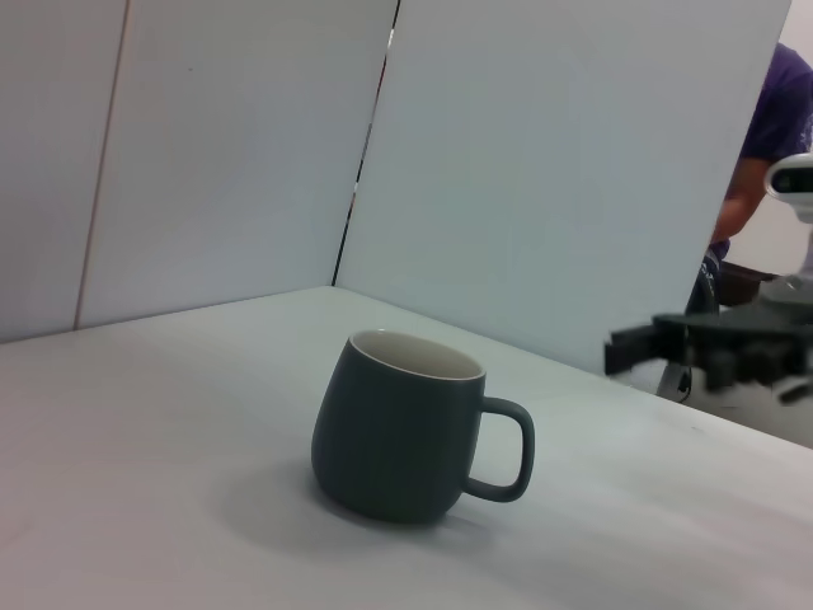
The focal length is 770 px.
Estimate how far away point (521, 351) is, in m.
0.891
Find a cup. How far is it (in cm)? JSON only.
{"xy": [404, 403], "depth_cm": 41.3}
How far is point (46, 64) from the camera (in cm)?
48.5
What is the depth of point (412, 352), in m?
0.474
